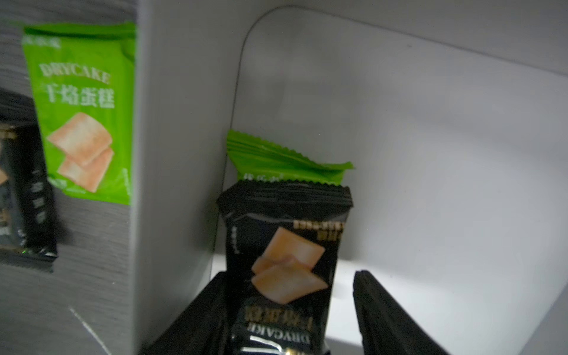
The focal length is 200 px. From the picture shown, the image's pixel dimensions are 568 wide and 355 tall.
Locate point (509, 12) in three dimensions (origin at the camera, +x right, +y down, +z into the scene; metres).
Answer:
(0.090, -0.060, 0.079)

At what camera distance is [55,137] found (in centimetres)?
8.6

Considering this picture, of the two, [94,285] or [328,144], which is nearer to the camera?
[328,144]

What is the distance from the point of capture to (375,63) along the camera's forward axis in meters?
0.081

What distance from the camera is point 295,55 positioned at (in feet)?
0.270

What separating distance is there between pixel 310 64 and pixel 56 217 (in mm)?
157

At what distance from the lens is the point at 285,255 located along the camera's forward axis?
62mm

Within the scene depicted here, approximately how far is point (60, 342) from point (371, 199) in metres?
0.222

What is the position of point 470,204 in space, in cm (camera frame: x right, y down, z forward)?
(8.8, 1.4, 9.5)

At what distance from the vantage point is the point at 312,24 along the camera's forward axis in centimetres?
8.1

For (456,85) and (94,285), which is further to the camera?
(94,285)

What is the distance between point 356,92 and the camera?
8.4cm

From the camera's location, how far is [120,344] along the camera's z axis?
13.3 centimetres

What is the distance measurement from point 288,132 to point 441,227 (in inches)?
3.41

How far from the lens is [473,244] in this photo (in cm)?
10.0

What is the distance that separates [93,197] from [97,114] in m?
0.039

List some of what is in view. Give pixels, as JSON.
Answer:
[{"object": "storage box", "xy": [178, 154]}, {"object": "black cookie packet", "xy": [285, 245]}]
